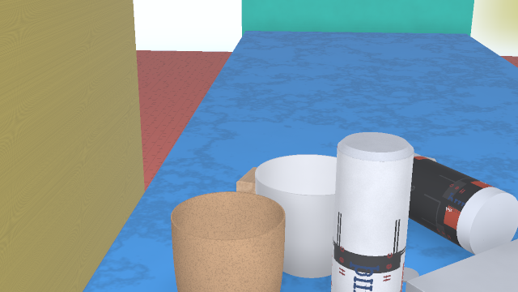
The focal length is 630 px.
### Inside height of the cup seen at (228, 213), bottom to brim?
7.4 cm.

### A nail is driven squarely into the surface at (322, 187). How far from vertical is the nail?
83°.

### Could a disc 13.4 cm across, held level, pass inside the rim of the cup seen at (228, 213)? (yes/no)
No.

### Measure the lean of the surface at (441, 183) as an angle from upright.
55°.

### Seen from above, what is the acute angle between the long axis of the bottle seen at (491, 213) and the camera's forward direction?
29°.

